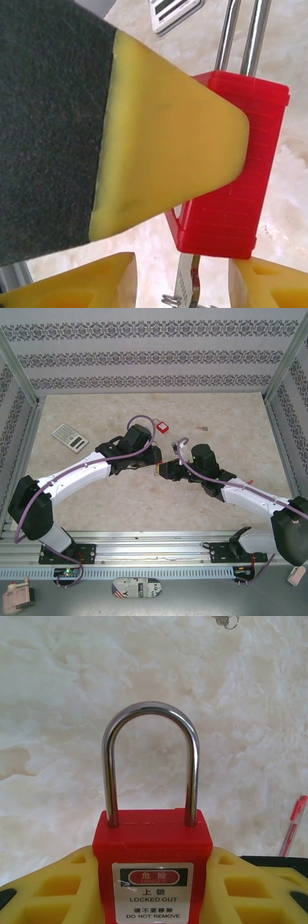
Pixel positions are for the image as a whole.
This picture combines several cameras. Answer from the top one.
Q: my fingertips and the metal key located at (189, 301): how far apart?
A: about 1.1 cm
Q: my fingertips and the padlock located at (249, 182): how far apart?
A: about 3.2 cm
